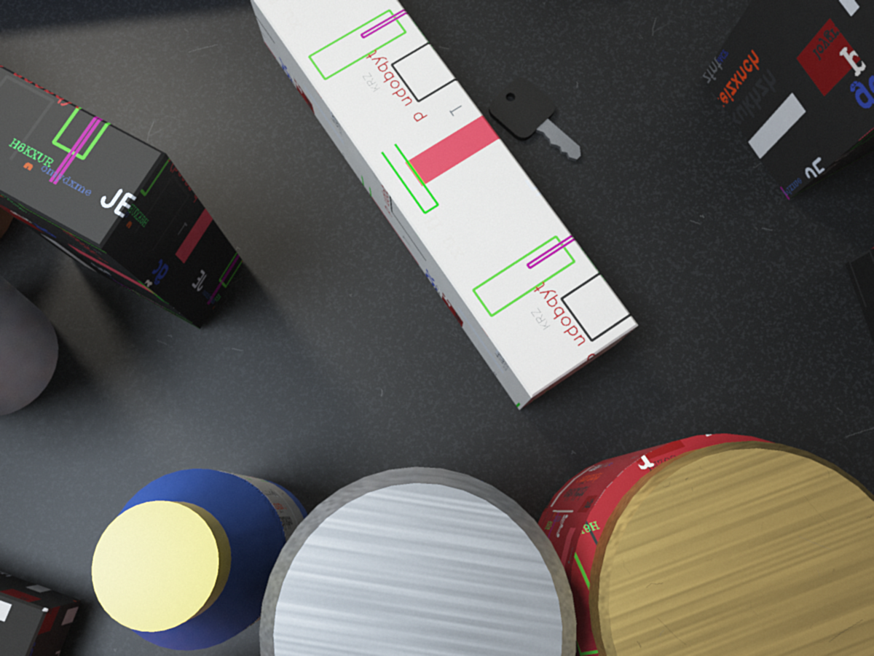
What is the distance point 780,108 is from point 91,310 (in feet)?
0.90

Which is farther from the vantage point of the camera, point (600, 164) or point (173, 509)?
point (600, 164)

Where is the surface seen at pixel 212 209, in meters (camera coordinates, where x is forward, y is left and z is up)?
(0.320, 0.090, 0.047)

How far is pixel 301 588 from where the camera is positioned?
0.18 meters

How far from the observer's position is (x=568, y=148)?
1.068ft

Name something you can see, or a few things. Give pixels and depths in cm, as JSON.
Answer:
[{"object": "bottle", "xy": [194, 556], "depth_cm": 19.1}, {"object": "key", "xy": [530, 116], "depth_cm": 32.8}]

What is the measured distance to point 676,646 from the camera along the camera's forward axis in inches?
7.24

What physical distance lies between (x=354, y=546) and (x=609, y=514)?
0.07 meters

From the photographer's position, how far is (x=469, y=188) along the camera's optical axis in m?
0.29

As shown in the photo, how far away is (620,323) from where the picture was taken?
276mm

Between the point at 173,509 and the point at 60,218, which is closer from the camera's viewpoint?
the point at 173,509

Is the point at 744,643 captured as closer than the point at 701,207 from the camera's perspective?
Yes

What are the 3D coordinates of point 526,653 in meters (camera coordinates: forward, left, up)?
(0.181, -0.020, -0.074)

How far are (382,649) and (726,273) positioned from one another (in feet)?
0.69

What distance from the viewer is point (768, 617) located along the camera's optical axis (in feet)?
0.61

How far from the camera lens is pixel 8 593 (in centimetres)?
26.2

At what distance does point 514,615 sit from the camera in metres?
0.18

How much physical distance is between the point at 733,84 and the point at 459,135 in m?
0.12
